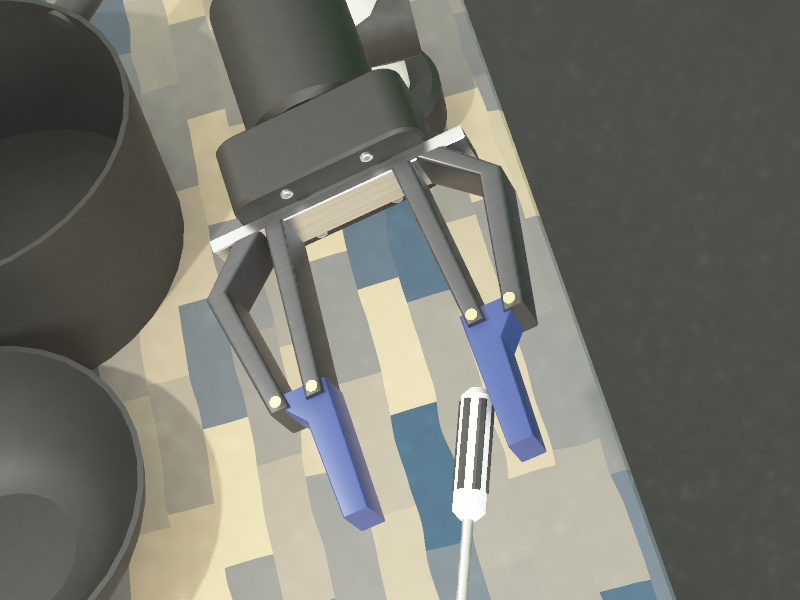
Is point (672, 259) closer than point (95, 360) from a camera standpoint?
No

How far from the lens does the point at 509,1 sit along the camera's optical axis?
1.915m

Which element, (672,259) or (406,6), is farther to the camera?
(672,259)

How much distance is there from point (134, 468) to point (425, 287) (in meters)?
0.193

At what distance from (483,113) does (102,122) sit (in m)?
0.230

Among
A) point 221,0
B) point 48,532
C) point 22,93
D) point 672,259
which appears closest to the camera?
point 221,0

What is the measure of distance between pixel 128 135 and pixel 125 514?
0.197 metres

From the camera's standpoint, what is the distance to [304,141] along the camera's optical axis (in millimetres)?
640

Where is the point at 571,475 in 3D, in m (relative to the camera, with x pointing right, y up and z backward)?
(0.087, -0.089, -0.843)

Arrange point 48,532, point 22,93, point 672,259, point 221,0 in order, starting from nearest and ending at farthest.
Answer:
point 221,0 < point 48,532 < point 22,93 < point 672,259

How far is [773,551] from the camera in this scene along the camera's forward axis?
58.63 inches

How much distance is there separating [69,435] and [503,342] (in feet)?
1.167

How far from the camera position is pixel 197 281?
37.46 inches

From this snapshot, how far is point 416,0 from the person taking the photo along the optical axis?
104.5 cm

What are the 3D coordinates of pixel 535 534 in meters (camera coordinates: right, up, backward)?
(0.067, -0.116, -0.828)

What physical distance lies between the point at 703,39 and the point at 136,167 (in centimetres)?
108.0

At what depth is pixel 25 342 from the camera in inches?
34.89

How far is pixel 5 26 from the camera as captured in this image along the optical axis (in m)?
0.958

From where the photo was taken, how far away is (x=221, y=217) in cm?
97.5

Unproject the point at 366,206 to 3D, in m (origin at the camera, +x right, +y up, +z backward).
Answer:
(-0.013, 0.037, -0.657)

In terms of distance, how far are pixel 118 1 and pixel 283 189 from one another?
0.496 meters

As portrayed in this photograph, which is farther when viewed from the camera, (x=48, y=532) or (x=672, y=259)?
(x=672, y=259)

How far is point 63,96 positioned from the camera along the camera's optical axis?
3.285 feet
